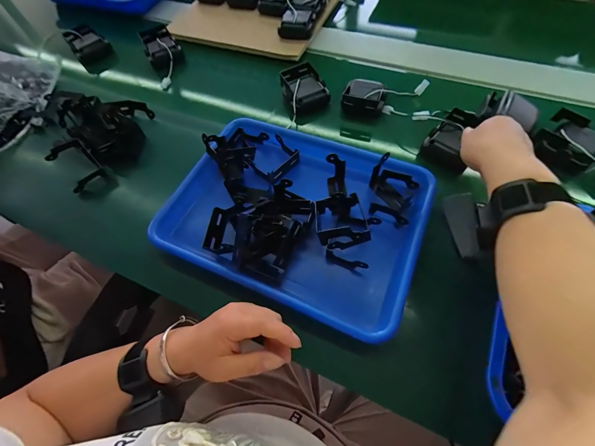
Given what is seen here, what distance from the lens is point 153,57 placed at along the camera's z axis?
610 mm

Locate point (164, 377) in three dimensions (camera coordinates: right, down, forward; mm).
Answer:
(-141, 164, 302)

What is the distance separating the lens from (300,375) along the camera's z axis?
20.79 inches

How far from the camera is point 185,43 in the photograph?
2.019 feet

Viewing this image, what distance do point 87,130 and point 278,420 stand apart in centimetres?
57.4

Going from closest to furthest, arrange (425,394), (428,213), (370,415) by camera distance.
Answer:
(425,394) → (428,213) → (370,415)

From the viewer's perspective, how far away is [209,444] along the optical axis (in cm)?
24.9

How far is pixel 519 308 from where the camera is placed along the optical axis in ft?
0.746

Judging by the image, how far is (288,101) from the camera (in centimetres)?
51.0

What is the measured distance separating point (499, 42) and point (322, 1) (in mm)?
516

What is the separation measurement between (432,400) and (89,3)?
117.4 centimetres

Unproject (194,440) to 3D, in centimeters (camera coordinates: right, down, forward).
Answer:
(-9.1, 19.2, 25.0)

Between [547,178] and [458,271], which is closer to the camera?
[547,178]

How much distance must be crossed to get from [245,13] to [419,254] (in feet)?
2.247

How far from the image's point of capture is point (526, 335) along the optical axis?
216mm

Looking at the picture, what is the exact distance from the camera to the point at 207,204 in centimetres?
42.7

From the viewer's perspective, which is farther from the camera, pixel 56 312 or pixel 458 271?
pixel 56 312

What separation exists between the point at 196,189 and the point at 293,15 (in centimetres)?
43.7

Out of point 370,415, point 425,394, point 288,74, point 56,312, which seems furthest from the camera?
point 56,312

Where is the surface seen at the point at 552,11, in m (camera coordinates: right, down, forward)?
(0.629, -0.521, 0.699)

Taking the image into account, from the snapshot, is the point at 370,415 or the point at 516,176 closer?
the point at 516,176

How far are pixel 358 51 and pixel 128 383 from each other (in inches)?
28.66

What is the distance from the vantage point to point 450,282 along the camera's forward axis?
312 mm
